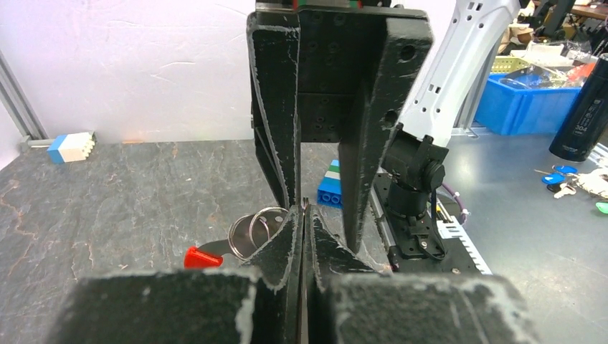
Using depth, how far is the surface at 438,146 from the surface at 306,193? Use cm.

Best guess: 24.4 cm.

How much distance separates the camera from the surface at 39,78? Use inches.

25.4 in from the camera.

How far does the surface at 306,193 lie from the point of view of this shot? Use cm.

Around 56.4 cm.

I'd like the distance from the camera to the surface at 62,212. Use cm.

I'd estimate 51.1 cm.

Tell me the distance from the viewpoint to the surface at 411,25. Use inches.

5.2 in or so.

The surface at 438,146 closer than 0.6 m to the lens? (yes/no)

Yes

